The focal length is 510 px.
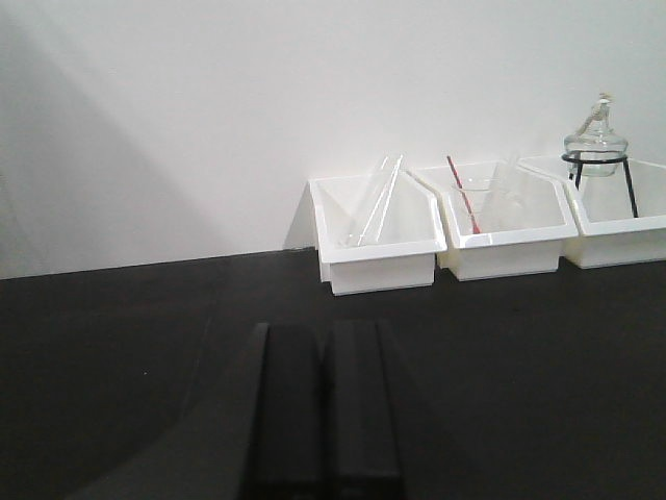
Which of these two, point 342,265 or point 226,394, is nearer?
point 226,394

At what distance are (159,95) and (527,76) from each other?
56.6 cm

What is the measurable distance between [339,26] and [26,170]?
20.55 inches

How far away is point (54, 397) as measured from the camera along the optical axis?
0.49 metres

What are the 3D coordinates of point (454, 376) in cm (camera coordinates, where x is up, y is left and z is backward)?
(-13.6, -12.0, -47.1)

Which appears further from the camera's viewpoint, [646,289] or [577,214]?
[577,214]

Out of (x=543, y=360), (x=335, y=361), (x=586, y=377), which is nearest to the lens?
(x=335, y=361)

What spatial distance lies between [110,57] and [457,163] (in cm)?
55.5

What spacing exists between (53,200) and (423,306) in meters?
0.59

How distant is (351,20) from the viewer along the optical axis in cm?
76.6

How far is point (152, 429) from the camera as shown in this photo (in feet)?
1.43

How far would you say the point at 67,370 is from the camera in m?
0.54

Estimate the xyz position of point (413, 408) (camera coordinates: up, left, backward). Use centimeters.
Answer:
(-3.0, -1.5, -8.5)

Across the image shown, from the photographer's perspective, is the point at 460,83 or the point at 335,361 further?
the point at 460,83

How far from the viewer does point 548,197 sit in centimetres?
67.7

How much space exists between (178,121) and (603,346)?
632mm

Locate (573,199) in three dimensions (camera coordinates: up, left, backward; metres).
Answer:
(0.035, -0.318, -0.656)

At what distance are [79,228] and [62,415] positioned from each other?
42.2 cm

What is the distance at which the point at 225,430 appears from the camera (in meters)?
0.08

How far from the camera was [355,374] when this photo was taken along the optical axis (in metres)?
0.09

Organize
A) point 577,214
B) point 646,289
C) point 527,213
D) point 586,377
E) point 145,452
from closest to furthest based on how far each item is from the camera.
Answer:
1. point 145,452
2. point 586,377
3. point 646,289
4. point 577,214
5. point 527,213

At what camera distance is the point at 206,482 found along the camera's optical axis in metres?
0.06

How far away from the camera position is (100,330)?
0.62 m
